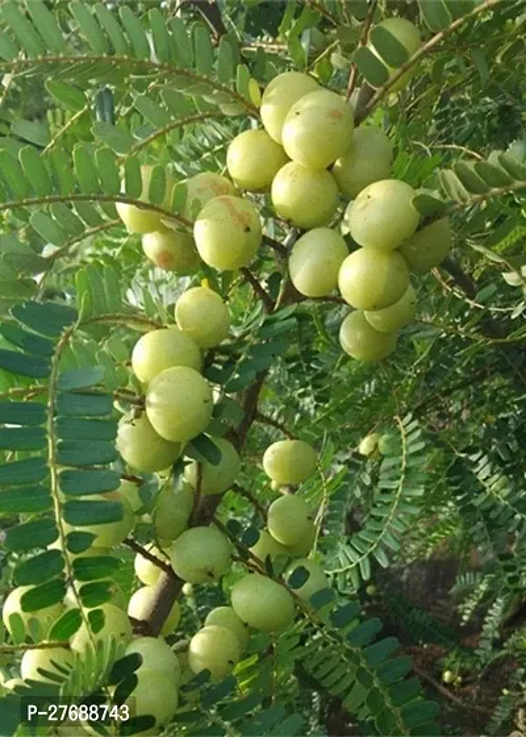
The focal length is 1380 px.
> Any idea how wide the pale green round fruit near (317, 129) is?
approximately 33 mm
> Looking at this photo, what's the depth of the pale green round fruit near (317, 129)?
approximately 577 mm
